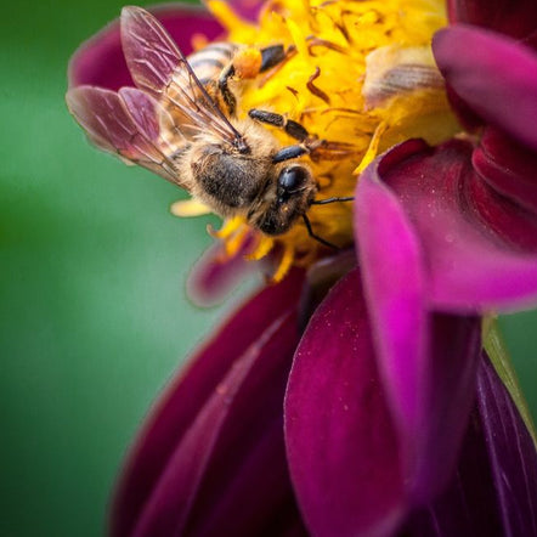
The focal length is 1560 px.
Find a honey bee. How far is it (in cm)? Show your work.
Pixel: (203, 129)
Opposite edges: (122, 45), (335, 246)
Size in pixels = √((335 − 122)² + (246 − 45)²) = 293 px
Physical size ≈ 1.5 cm
Distance = focal length × physical size ÷ size in pixels = 1560 × 1.5 ÷ 293 = 8.0 cm
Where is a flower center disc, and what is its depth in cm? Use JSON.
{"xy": [337, 67], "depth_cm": 8.2}
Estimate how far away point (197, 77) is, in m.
0.082
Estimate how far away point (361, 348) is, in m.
0.072
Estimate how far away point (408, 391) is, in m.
0.059
